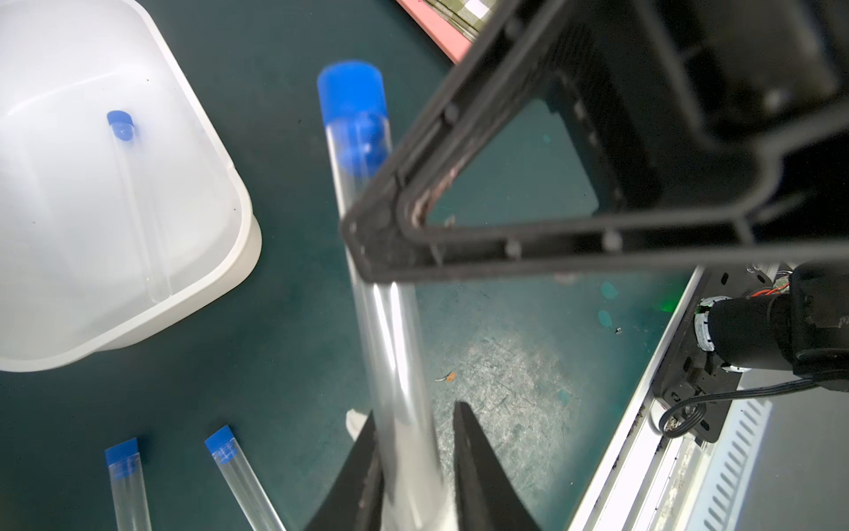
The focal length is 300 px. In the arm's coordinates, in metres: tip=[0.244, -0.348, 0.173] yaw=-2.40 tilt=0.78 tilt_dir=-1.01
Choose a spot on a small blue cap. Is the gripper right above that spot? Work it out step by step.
Small blue cap: pixel (353, 92)
Where the gripper would land: (420, 425)
Error right in the image ≈ -0.024 m
Error up in the image ≈ 0.071 m
Image right, in the arm's axes = (cos(yaw), sin(yaw)) = (cos(-2.40), sin(-2.40)) = (-0.737, -0.675)
Image up, in the arm's axes = (-sin(yaw), cos(yaw)) = (0.675, -0.737)
Move = error right × image right + error up × image up = -0.024 × (-0.737, -0.675) + 0.071 × (0.675, -0.737) = (0.066, -0.036) m
Target = tip + move = (0.244, -0.348) + (0.066, -0.036) = (0.310, -0.384) m
Distance to move = √(0.066² + (-0.036)²) = 0.075 m
Lined up (within 0.02 m)? 0.075 ≥ 0.02, so no
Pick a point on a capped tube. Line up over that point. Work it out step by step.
Capped tube: pixel (138, 206)
Where the gripper would land: (420, 425)
Error right in the image ≈ -0.209 m
Error up in the image ≈ 0.129 m
Image right, in the arm's axes = (cos(yaw), sin(yaw)) = (cos(-2.40), sin(-2.40)) = (-0.737, -0.675)
Image up, in the arm's axes = (-sin(yaw), cos(yaw)) = (0.675, -0.737)
Move = error right × image right + error up × image up = -0.209 × (-0.737, -0.675) + 0.129 × (0.675, -0.737) = (0.241, 0.046) m
Target = tip + move = (0.244, -0.348) + (0.241, 0.046) = (0.485, -0.302) m
Distance to move = √(0.241² + 0.046²) = 0.245 m
Already lined up (within 0.02 m)? 0.245 ≥ 0.02, so no
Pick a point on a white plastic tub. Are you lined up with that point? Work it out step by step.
White plastic tub: pixel (236, 194)
Where the gripper would land: (420, 425)
Error right in the image ≈ -0.108 m
Error up in the image ≈ 0.117 m
Image right, in the arm's axes = (cos(yaw), sin(yaw)) = (cos(-2.40), sin(-2.40)) = (-0.737, -0.675)
Image up, in the arm's axes = (-sin(yaw), cos(yaw)) = (0.675, -0.737)
Move = error right × image right + error up × image up = -0.108 × (-0.737, -0.675) + 0.117 × (0.675, -0.737) = (0.159, -0.013) m
Target = tip + move = (0.244, -0.348) + (0.159, -0.013) = (0.403, -0.361) m
Distance to move = √(0.159² + (-0.013)²) = 0.160 m
Lined up (within 0.02 m)? 0.160 ≥ 0.02, so no
